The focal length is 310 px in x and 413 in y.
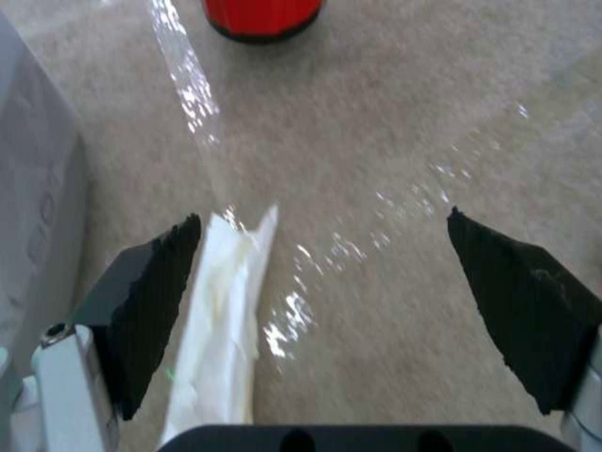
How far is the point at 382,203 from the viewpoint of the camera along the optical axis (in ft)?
1.011

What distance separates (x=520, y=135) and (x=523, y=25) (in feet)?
0.595

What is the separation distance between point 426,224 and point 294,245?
128mm

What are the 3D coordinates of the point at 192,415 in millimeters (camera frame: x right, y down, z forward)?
(-76, 98, 210)

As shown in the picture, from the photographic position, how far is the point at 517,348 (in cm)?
8.8

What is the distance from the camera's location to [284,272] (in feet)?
0.918

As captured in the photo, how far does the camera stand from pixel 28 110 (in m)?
0.230

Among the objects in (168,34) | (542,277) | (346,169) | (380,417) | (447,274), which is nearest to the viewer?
(542,277)

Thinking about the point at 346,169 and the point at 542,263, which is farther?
the point at 346,169

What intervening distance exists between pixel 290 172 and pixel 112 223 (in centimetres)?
18.9

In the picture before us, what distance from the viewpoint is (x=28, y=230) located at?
20.9 centimetres

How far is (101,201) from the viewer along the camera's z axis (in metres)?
0.330

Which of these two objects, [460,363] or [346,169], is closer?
[460,363]

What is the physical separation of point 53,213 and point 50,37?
405 mm

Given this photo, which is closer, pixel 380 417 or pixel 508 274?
pixel 508 274

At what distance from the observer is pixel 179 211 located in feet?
1.046

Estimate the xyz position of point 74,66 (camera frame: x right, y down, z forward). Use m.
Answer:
(-0.336, -0.179, 0.449)

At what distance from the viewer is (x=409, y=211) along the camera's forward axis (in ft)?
0.989

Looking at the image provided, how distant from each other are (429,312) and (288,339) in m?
0.120

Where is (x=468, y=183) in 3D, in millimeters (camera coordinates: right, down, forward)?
(172, -34, 313)

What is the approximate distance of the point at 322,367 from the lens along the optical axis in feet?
0.790

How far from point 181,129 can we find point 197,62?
4.25 inches

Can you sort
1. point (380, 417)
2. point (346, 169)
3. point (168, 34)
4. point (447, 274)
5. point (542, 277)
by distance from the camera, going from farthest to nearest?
point (168, 34) > point (346, 169) > point (447, 274) > point (380, 417) > point (542, 277)
